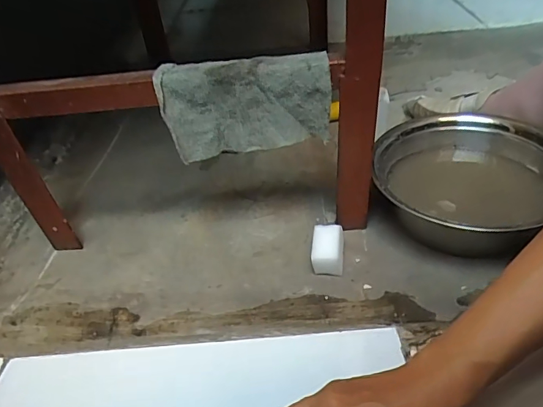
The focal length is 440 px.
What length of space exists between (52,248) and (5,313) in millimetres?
98

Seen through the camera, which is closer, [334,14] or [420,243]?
[420,243]

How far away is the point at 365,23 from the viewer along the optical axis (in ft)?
1.26

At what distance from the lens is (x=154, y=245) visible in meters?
0.56

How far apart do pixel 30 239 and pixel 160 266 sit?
0.655ft

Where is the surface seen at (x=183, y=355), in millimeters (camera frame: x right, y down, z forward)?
(-87, 152, 432)

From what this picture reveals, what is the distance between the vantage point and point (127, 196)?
64.9 centimetres

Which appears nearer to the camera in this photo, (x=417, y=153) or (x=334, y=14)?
(x=417, y=153)

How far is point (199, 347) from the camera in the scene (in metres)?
0.44

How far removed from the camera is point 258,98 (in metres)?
0.43

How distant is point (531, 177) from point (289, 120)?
1.032 ft

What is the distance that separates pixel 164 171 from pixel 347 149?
1.001 ft

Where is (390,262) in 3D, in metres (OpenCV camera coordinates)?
(0.138, 0.069, 0.500)

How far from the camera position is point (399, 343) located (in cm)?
41.6

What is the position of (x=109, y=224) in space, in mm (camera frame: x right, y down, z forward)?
(-221, 29, 602)

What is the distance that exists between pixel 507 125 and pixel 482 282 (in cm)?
22.7

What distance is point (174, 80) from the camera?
0.43 metres

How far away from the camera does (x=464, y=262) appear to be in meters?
0.49

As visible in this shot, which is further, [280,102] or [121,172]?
[121,172]

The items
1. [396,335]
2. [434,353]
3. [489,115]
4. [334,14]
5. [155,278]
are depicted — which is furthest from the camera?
[334,14]

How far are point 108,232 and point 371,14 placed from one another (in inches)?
16.41

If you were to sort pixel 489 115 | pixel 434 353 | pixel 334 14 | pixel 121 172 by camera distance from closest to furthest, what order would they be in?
pixel 434 353, pixel 489 115, pixel 121 172, pixel 334 14

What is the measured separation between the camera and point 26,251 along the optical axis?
1.889 feet
